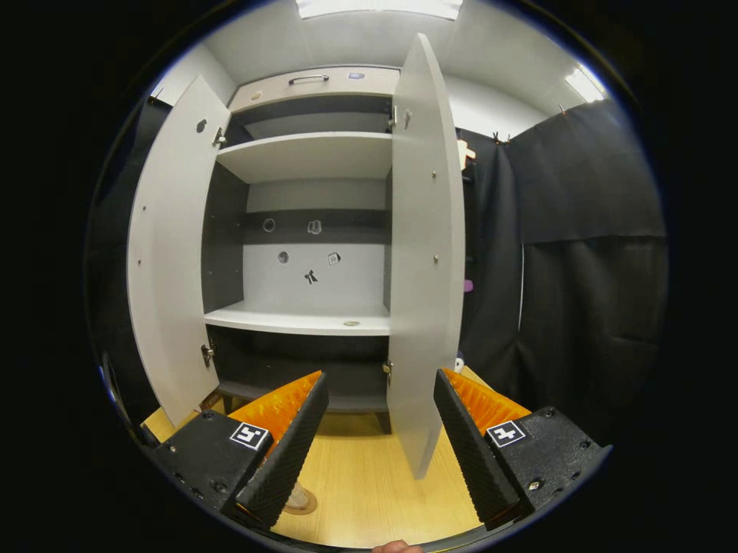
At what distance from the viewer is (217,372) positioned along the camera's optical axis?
49.6 cm

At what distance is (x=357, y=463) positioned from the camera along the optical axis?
1.075ft

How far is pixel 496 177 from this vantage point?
94.2cm

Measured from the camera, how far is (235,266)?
681 millimetres

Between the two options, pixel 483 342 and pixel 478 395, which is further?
pixel 483 342

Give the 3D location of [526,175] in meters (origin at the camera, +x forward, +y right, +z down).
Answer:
(0.832, 0.782, -0.607)

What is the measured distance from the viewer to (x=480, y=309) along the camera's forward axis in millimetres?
974

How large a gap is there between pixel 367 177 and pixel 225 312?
2.116 ft

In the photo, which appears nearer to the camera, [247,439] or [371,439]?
[247,439]

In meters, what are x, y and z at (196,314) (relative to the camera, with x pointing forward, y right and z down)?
(0.449, -0.436, 0.095)

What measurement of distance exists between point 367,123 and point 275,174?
33.8 centimetres

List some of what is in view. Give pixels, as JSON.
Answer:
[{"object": "light wooden table", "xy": [359, 484]}]

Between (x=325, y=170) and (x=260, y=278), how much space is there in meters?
0.470

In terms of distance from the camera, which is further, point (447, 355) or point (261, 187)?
point (261, 187)

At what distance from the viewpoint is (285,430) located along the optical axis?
77mm

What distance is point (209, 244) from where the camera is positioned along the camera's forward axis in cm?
51.6

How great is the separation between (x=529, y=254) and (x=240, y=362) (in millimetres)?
1316

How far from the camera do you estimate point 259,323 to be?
0.494m
